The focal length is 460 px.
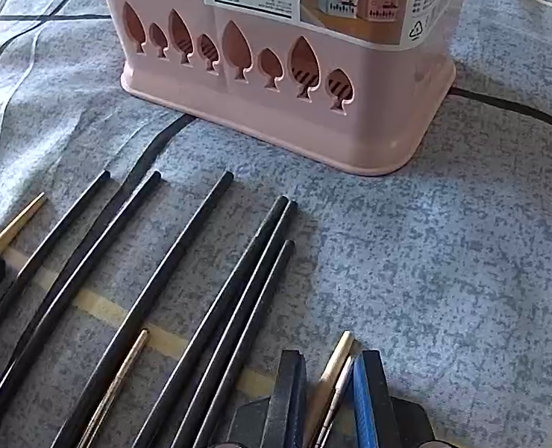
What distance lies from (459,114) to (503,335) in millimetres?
101

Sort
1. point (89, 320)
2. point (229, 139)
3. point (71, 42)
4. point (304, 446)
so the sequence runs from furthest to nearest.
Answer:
point (71, 42), point (229, 139), point (89, 320), point (304, 446)

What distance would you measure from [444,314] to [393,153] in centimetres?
6.5

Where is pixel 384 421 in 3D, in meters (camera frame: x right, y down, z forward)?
(0.022, 0.040, 0.086)

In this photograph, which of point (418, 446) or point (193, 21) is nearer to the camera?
point (418, 446)

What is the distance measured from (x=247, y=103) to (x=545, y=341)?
0.453ft

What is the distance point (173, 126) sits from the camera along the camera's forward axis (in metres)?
0.19

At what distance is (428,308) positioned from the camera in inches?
5.16

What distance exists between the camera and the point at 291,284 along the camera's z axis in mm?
140

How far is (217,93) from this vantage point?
182 mm

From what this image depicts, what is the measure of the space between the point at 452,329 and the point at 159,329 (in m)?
0.09

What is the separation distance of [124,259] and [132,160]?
47mm

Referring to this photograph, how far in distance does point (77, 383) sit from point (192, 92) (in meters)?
0.12

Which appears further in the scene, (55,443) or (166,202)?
(166,202)

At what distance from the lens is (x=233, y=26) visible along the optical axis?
0.493 feet

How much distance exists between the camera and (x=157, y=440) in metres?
0.11

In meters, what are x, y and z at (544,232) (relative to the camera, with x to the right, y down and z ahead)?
(0.094, 0.002, 0.142)

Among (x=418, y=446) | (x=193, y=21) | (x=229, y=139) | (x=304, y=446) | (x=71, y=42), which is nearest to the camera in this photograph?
(x=418, y=446)

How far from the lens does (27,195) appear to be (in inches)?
6.67

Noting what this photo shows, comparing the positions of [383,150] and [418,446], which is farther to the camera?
[383,150]

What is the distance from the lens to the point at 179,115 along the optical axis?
0.19 metres

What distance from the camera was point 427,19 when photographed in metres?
0.12

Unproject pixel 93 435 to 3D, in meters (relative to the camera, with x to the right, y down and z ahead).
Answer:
(-0.054, 0.060, 0.115)
